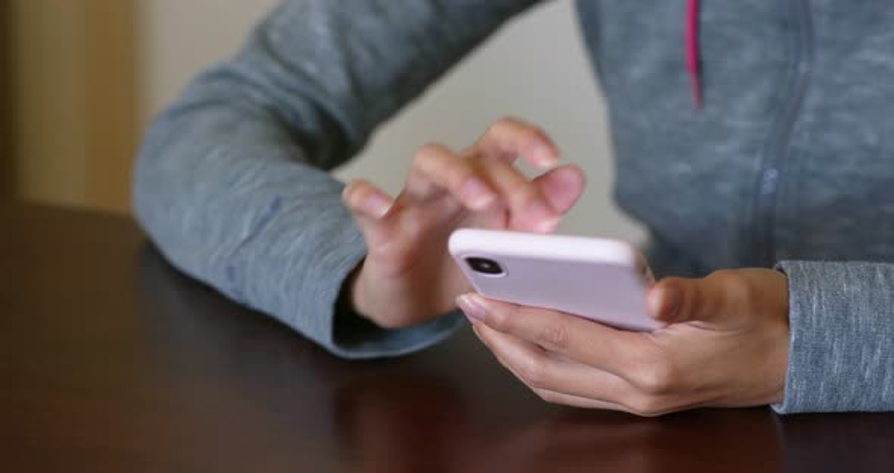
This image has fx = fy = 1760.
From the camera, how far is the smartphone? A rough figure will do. Estimated at 0.91 m.
